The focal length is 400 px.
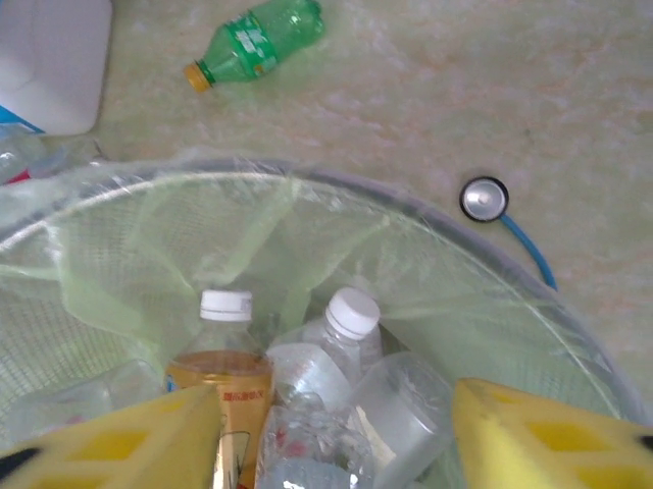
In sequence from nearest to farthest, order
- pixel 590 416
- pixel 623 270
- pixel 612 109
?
pixel 590 416 → pixel 623 270 → pixel 612 109

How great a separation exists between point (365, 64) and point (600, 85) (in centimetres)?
25.5

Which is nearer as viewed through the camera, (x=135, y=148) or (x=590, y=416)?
(x=590, y=416)

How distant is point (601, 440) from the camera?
0.06 m

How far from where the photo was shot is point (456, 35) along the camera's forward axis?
0.45 m

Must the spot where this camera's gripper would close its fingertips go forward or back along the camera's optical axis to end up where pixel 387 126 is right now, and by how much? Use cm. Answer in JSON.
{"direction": "forward", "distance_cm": 33.9}

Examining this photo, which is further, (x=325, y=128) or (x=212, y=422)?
(x=325, y=128)

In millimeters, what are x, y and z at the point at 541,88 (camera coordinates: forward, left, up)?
(428, -231, 171)

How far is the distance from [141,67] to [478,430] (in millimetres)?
533

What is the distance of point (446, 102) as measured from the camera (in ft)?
1.42

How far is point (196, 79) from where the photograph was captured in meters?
0.42

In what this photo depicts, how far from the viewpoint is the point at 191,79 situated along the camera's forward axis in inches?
16.46

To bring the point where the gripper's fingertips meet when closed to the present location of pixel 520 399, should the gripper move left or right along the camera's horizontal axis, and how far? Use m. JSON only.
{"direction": "right", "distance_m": 0.036}

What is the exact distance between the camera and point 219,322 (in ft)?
0.77

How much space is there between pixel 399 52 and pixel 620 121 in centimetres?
24.7

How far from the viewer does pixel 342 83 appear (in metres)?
0.45

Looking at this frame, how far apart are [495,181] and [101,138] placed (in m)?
0.43

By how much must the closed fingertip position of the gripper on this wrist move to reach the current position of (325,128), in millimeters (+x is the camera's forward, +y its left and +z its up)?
(344, 5, 165)

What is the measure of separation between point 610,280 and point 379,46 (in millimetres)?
348

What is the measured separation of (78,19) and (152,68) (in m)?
0.08

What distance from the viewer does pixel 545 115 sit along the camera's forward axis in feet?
1.38

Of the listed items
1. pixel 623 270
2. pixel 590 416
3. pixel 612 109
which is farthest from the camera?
pixel 612 109

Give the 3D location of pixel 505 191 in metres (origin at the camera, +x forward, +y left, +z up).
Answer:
(0.380, -0.169, 0.052)

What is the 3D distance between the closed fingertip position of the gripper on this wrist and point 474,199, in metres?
0.34

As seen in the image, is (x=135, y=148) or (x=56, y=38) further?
(x=135, y=148)

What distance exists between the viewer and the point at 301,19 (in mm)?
419

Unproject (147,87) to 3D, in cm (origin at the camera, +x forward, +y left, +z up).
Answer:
(46.7, 21.5, 18.8)
